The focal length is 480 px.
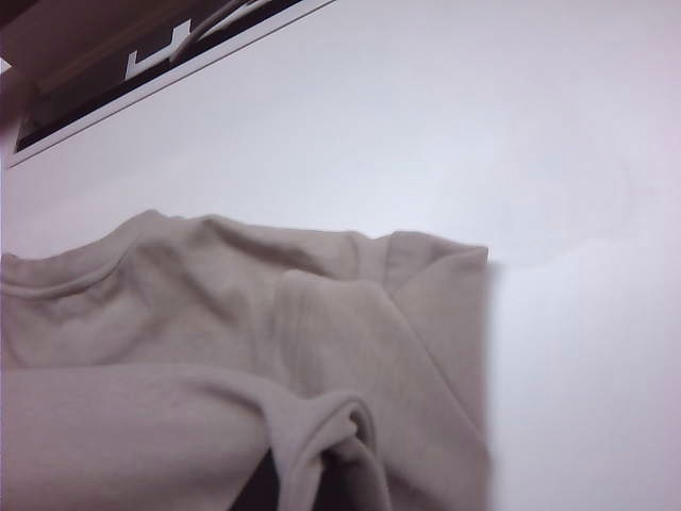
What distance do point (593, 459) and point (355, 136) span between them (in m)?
0.190

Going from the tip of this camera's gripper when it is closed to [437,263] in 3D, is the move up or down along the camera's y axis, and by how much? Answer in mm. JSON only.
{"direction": "up", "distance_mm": 33}

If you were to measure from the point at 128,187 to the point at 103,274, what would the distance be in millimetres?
74

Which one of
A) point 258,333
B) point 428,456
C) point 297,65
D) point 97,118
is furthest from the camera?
point 97,118

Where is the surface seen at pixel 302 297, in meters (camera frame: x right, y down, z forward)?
(-0.022, 0.022, 0.243)

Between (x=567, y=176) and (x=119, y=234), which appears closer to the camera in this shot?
(x=567, y=176)

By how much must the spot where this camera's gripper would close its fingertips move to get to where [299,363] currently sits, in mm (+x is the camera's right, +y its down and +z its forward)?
(-14, 15, 135)

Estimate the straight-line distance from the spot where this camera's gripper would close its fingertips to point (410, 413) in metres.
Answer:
0.113

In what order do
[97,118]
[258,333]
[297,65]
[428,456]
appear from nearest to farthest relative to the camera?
1. [428,456]
2. [258,333]
3. [297,65]
4. [97,118]

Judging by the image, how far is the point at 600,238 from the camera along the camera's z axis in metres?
0.194

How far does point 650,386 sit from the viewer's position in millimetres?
170

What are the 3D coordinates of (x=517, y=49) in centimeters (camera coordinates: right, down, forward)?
(8.4, -10.0, 23.8)

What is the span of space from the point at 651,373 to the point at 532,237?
6.7cm

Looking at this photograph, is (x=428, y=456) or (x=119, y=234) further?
(x=119, y=234)

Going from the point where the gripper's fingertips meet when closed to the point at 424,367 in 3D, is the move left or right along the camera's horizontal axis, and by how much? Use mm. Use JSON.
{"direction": "right", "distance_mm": 42}

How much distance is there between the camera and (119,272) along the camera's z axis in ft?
1.061

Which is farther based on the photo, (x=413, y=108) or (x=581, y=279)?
(x=413, y=108)

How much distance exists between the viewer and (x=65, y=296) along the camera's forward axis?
0.348 m

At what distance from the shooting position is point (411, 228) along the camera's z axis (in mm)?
237

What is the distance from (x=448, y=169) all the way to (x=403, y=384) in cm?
10.6

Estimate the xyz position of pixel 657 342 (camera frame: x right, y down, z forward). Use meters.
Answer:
(0.111, 0.032, 0.174)

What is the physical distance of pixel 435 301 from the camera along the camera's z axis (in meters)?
0.206

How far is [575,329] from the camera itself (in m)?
0.188

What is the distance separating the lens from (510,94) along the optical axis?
235 millimetres

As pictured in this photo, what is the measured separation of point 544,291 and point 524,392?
0.136 feet

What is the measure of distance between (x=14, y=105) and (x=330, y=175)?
46.0cm

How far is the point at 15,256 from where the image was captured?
41.2 cm
